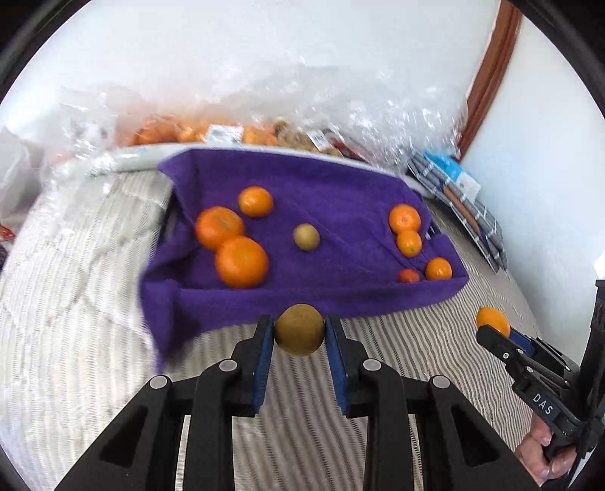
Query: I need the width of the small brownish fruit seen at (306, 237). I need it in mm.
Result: 24mm wide.
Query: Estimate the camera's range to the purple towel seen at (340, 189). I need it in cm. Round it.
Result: 31cm.
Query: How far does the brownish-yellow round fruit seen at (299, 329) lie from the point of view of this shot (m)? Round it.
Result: The camera is 0.11m from the brownish-yellow round fruit seen at (299, 329).
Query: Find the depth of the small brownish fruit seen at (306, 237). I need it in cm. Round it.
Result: The small brownish fruit seen at (306, 237) sits about 22cm away.
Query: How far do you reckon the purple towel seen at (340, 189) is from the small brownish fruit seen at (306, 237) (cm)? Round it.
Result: Looks like 14cm.
